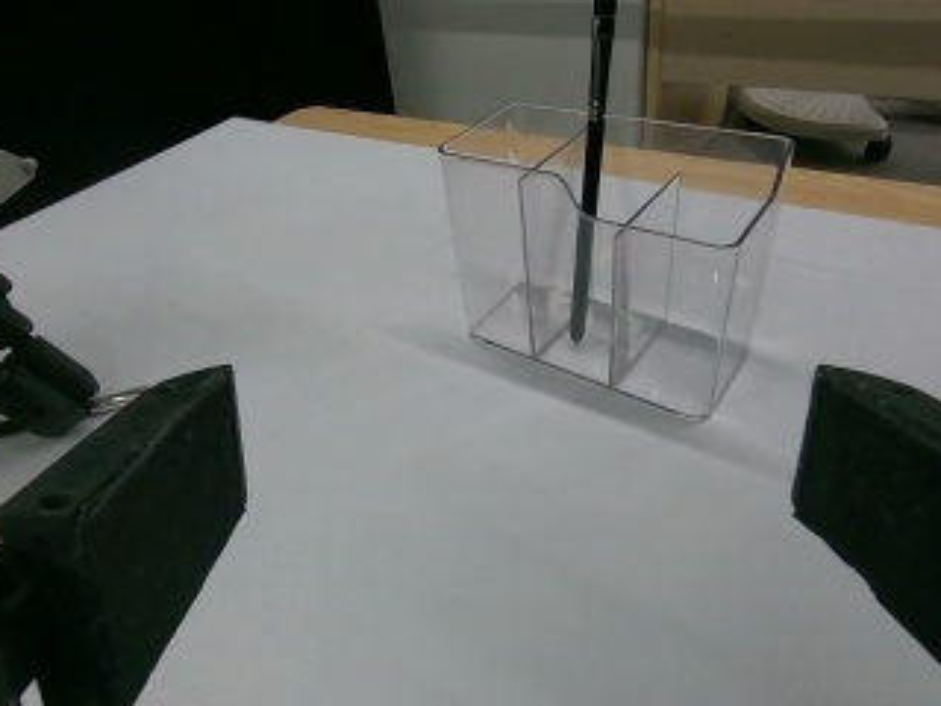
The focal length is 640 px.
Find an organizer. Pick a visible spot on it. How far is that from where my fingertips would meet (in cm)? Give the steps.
Where the fingertips would meet: at (510, 401), depth ≈ 11.2 cm
Organizer: at (683, 219), depth ≈ 27.5 cm
Forward = object depth − fingertip depth = 27.5 − 11.2 = 16.3 cm
Right of the fingertips ≈ 8.8 cm
Down from the fingertips ≈ -6.7 cm
Total distance = √(forward² + right² + down²) = √(16.3² + 8.8² + (-6.7)²) = 19.7 cm
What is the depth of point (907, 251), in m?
0.340
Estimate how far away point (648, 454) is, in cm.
25.8
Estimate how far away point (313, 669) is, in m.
0.208
